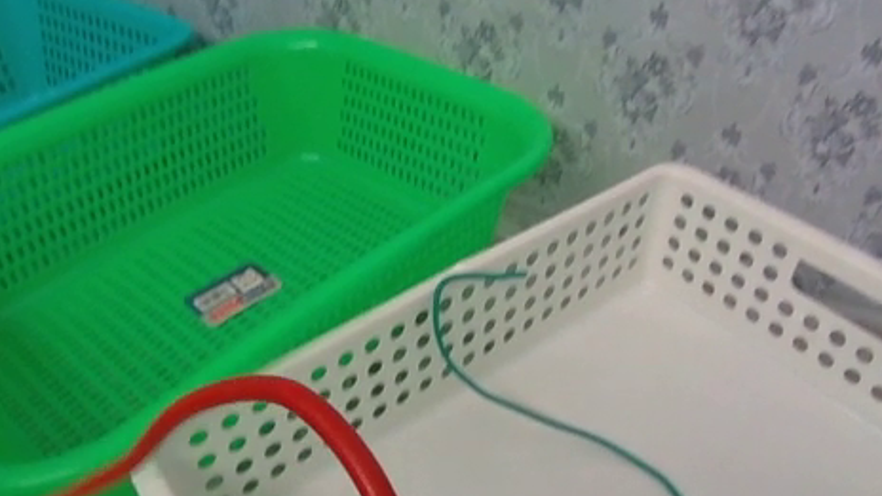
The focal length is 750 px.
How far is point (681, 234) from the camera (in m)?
0.438
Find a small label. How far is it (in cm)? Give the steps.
Position in the image: (223, 299)
Endpoints: (201, 312), (268, 273)
Apparent size = √((268 − 201)² + (312 − 273)²) = 78 px
Actual size ≈ 5.0 cm
Distance from the camera = focal length × actual size / apparent size = 750 × 5.0 / 78 = 48.1 cm
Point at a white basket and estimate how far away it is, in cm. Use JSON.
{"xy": [835, 449], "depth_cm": 37.1}
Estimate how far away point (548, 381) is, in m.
0.412
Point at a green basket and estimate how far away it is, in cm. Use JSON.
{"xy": [16, 299], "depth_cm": 46.5}
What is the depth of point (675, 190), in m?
0.428
